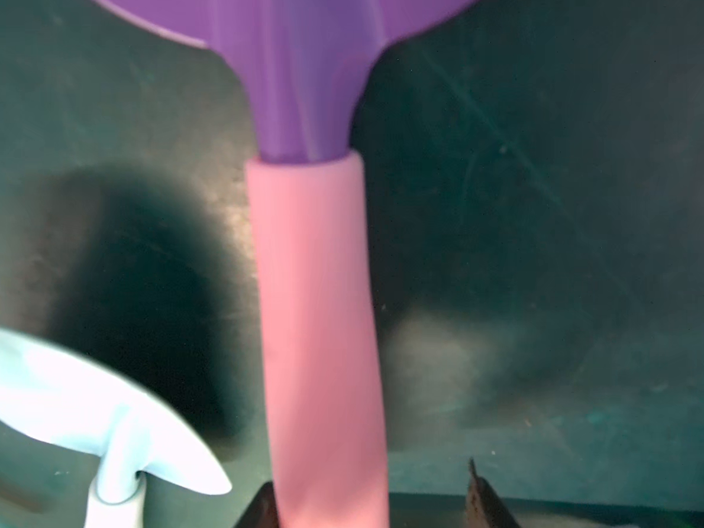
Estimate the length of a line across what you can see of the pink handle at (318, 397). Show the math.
Real size ≈ 2.1 cm
Edge pixels: (266, 402), (381, 392)
Apparent size = √((381 - 266)² + (402 - 392)²) = 115 px
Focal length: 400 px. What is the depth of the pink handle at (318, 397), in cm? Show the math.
Depth = focal length · real size / apparent size = 400 · 2.1 / 115 = 7.3 cm
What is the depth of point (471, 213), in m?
0.069
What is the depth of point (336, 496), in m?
0.076
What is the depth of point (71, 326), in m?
0.101
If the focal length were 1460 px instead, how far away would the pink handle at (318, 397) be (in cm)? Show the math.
Depth = focal length · real size / apparent size = 1460 · 2.1 / 115 = 26.7 cm
